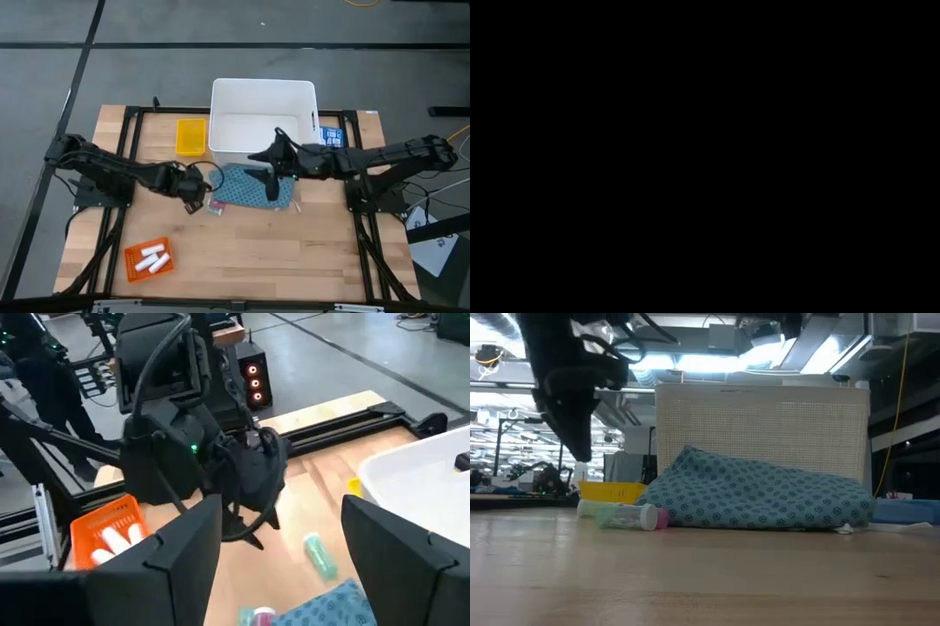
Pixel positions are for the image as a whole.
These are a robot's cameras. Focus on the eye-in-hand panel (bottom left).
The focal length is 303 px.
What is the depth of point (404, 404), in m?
2.26
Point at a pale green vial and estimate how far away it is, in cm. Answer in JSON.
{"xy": [319, 554], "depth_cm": 44.0}
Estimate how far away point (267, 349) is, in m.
3.94
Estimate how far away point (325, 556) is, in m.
0.43
